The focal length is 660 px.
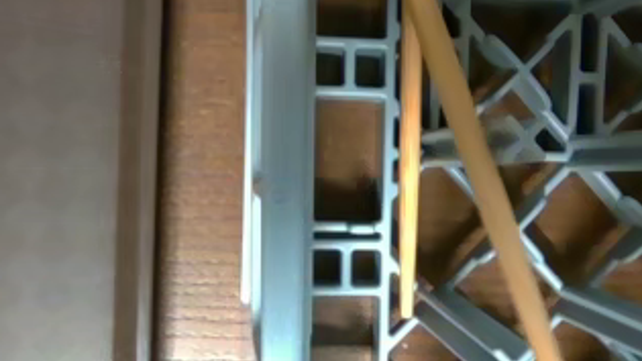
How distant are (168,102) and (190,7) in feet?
0.11

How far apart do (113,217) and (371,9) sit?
0.378 feet

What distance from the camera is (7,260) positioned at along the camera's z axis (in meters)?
0.23

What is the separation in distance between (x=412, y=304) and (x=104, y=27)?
139mm

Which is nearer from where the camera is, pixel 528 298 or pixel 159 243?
pixel 528 298

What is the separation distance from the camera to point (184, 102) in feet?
0.77

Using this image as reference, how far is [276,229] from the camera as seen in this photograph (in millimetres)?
138

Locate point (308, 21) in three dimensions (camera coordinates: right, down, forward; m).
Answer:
(-0.002, -0.032, 0.139)

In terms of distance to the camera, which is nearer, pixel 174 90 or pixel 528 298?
pixel 528 298

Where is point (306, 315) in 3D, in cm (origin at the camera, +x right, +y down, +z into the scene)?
(-0.3, 2.9, 14.0)

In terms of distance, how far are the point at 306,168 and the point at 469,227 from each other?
121 mm

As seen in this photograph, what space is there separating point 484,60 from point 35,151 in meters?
0.16

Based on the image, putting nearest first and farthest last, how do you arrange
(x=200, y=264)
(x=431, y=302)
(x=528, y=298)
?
(x=528, y=298)
(x=431, y=302)
(x=200, y=264)

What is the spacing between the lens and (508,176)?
0.787 feet

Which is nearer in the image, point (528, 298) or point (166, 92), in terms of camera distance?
point (528, 298)

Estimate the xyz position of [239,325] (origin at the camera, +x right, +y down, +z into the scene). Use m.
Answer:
(-0.029, 0.053, 0.237)

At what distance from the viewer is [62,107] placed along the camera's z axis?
22.9cm

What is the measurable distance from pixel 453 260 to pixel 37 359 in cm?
15.2

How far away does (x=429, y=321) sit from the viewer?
8.31 inches

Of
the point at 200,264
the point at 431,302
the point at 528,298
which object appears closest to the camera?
the point at 528,298

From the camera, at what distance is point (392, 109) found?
0.22m

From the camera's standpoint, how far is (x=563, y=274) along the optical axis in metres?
0.25

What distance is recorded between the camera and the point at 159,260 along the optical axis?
233mm
